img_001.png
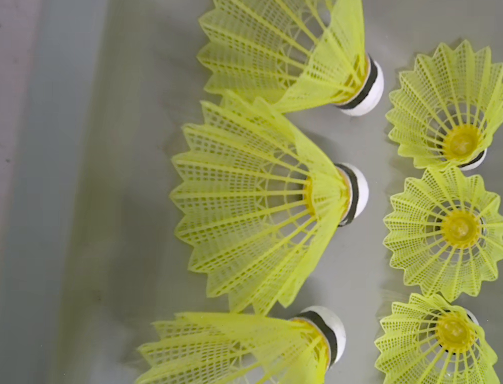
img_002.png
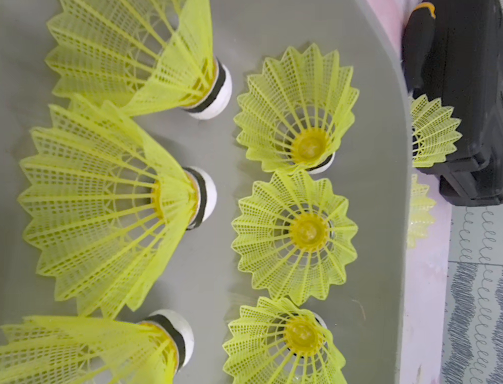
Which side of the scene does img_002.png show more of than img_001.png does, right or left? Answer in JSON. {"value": "right"}
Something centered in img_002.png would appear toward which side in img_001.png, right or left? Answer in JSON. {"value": "right"}
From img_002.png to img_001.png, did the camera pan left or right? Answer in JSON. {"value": "left"}
